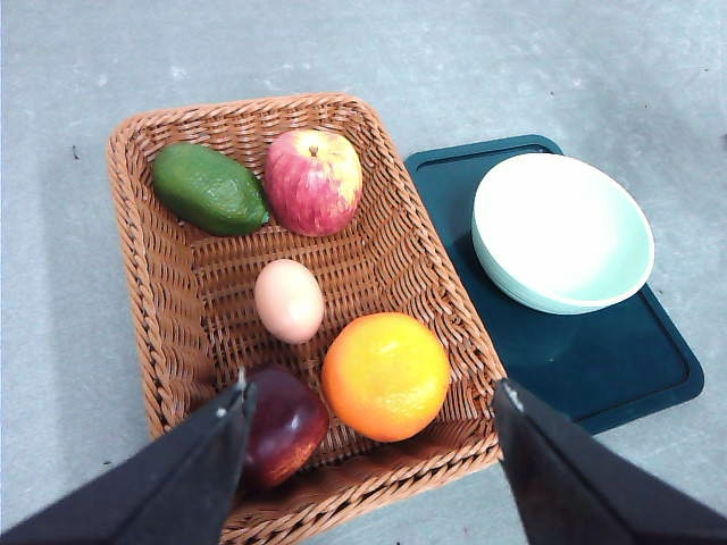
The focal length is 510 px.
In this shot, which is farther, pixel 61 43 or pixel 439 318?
pixel 61 43

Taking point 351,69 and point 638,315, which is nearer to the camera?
point 638,315

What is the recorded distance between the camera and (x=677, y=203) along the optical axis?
19.88 inches

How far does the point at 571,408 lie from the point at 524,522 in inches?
11.43

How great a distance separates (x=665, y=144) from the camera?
545 mm

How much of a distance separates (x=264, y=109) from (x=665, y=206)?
383 mm

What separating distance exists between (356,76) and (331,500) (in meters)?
0.407

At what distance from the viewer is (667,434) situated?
0.378m

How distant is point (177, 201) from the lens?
355 millimetres

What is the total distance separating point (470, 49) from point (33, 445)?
53.8cm

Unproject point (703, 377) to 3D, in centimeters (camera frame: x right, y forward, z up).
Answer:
(25.1, 40.1, -8.2)

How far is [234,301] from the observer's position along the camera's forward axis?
36.5cm

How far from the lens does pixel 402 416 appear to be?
28.9cm

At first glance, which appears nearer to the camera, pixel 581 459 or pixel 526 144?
pixel 581 459

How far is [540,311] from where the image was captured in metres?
0.415

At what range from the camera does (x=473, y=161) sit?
0.485m

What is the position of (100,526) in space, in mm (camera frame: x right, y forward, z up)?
(-38, 71, -35)

